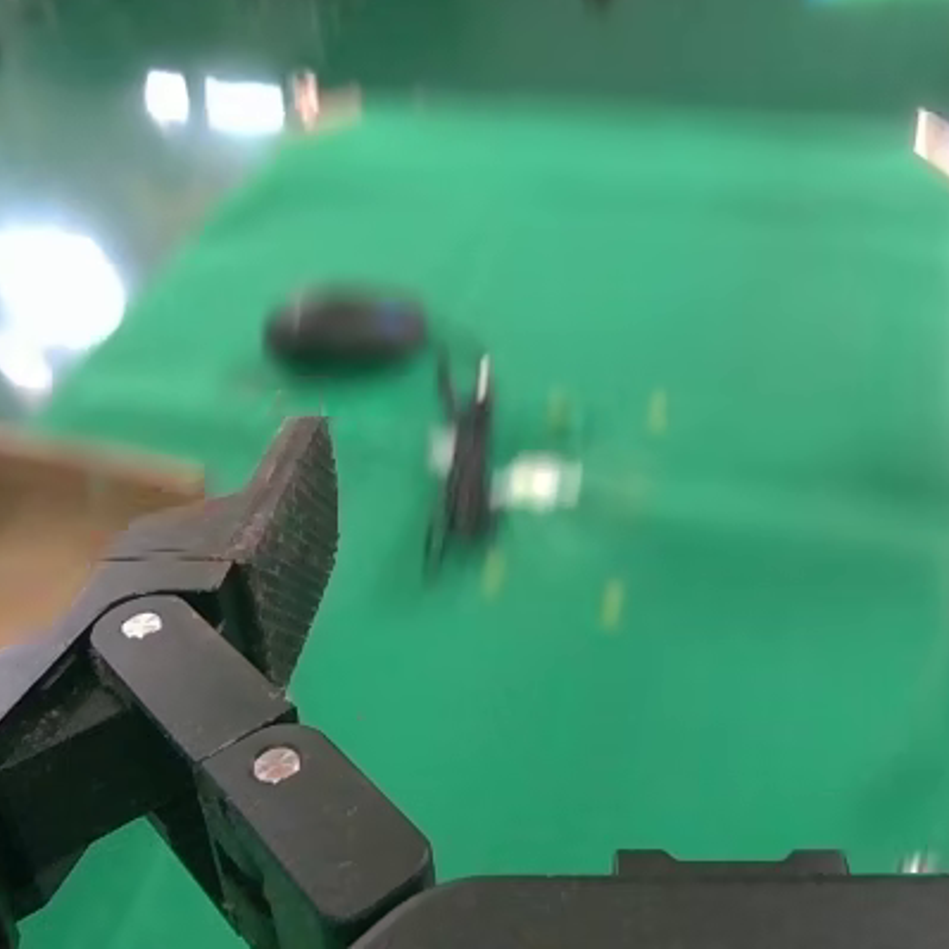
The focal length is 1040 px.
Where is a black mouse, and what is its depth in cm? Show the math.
Pixel: (334, 329)
Endpoints: (267, 328), (426, 328)
Size in pixels = 426 - 267 = 159 px
Physical size: about 10.8 cm
Distance = focal length * physical size / size in pixels = 1040 * 10.8 / 159 = 70.6 cm
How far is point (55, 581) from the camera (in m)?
0.570
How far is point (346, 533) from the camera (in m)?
0.579
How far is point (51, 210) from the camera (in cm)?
230.7
